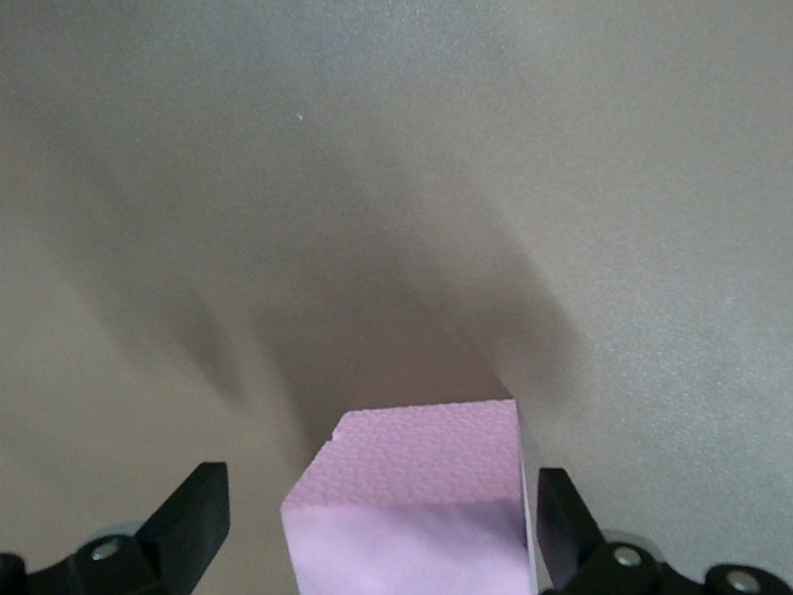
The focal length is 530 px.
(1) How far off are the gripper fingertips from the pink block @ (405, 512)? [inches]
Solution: 1.6
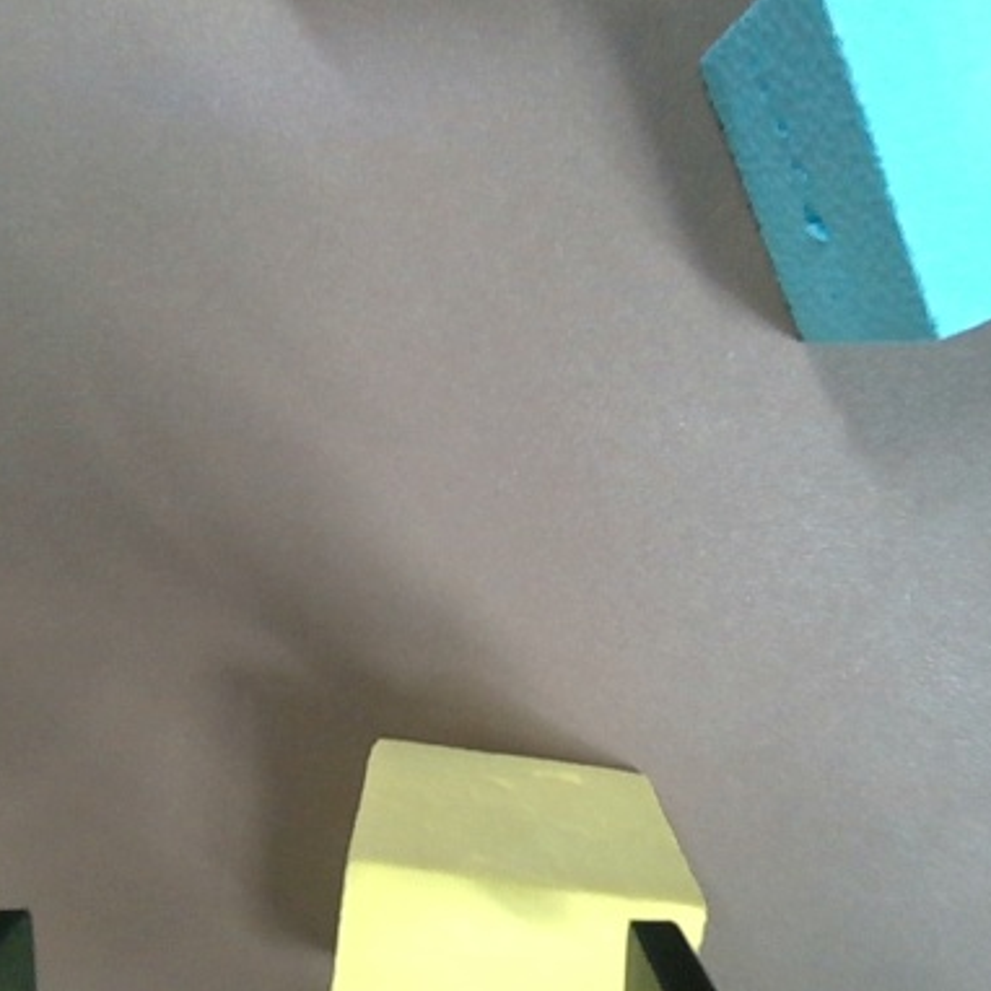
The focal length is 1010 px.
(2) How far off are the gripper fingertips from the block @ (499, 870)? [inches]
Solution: 1.3
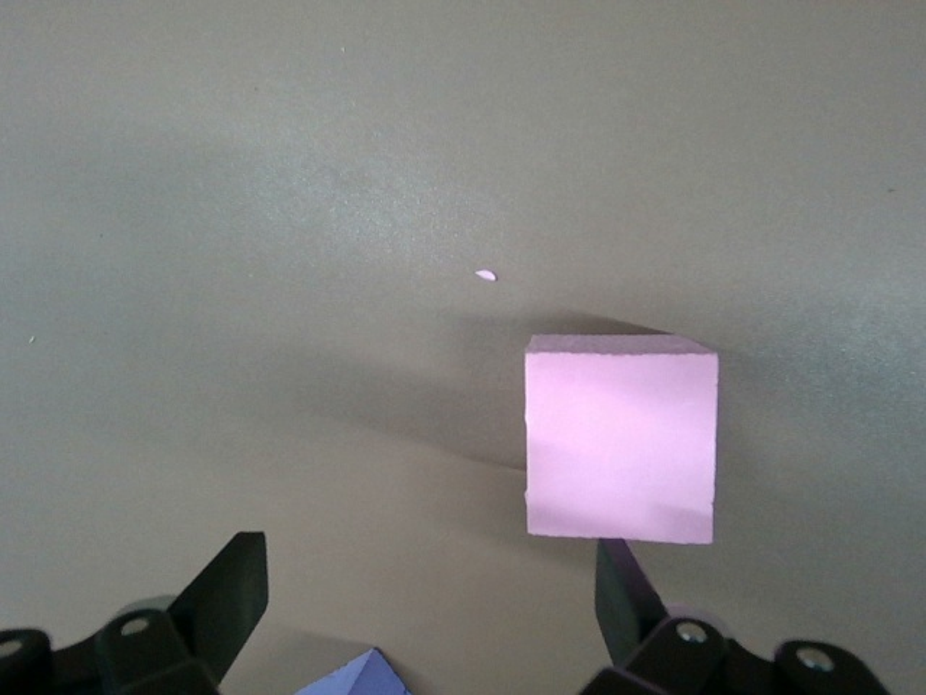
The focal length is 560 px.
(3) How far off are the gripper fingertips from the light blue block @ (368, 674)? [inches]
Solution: 5.3
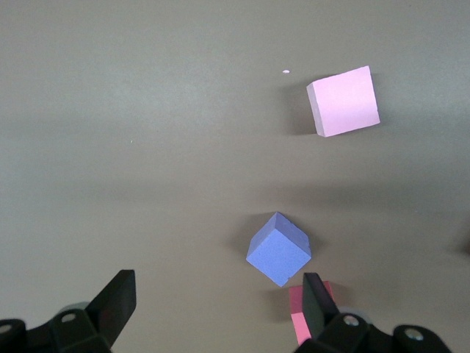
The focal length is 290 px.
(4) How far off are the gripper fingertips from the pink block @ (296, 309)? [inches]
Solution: 10.3
